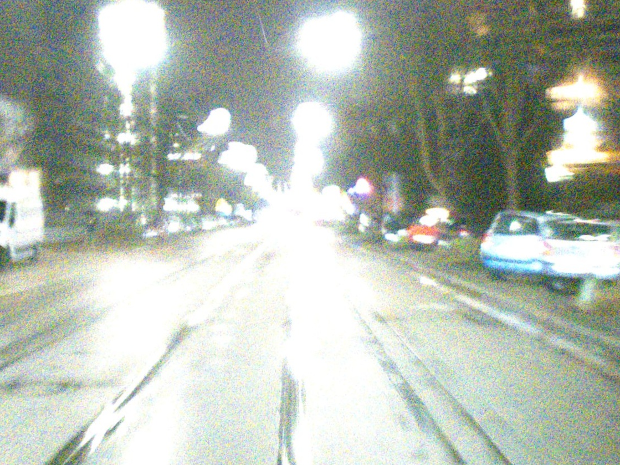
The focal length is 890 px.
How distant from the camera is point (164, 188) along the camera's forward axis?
217ft

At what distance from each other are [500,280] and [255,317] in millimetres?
8982

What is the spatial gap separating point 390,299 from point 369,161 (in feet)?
130

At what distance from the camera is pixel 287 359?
9400mm

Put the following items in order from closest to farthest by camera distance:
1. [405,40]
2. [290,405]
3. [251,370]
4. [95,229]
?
[290,405]
[251,370]
[405,40]
[95,229]

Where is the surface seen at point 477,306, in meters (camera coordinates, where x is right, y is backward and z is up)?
(2.82, -15.01, -1.18)

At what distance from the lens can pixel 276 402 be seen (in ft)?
24.6

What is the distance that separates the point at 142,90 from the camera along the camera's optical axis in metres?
52.4

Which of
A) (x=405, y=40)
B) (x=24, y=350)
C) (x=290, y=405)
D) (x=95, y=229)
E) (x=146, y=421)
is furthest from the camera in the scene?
(x=95, y=229)

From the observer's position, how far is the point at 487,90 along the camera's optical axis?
2976 cm

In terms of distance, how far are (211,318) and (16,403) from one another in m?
5.63

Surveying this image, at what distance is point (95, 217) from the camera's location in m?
52.9

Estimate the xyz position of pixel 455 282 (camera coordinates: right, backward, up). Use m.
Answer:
(3.37, -20.71, -1.10)

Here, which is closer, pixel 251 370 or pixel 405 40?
pixel 251 370

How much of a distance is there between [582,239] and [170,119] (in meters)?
51.1

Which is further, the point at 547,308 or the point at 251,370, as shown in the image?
the point at 547,308

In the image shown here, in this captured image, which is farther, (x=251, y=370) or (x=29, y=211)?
(x=29, y=211)

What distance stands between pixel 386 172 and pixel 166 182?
18857 millimetres

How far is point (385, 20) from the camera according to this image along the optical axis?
41.2 metres

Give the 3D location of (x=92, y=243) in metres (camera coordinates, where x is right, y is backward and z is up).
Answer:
(-11.19, -46.17, -0.55)

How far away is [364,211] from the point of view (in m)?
55.5

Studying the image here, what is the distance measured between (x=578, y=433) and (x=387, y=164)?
4906 centimetres

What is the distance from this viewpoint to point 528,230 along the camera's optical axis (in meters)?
20.1
